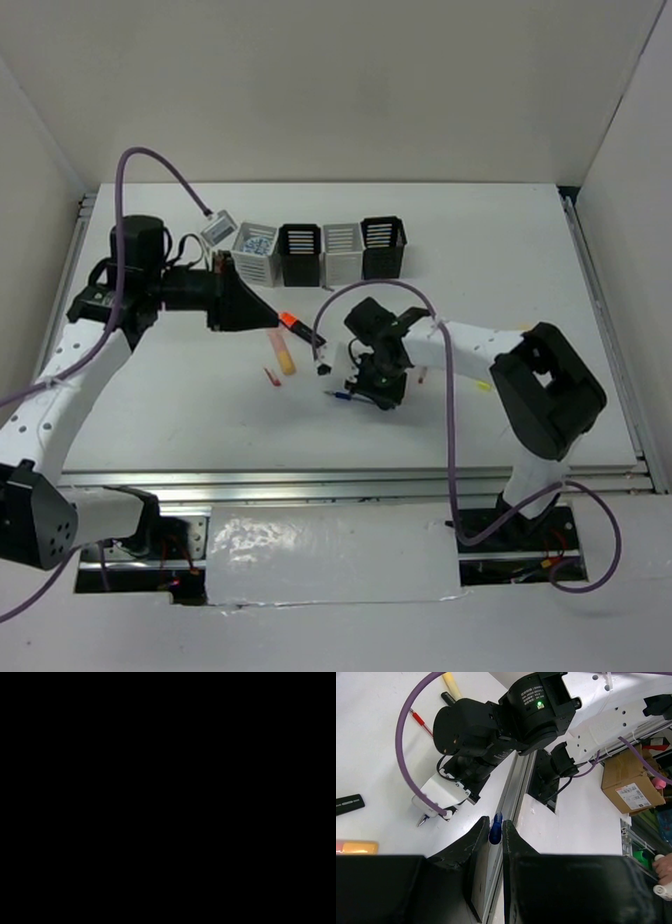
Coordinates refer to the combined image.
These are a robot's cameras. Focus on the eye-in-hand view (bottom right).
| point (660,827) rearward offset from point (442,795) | 3266 millimeters |
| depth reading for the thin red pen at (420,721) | 455 millimeters |
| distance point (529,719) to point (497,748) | 58 millimeters |
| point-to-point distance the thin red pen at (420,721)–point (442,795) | 247 millimeters |
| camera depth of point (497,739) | 252 millimeters |
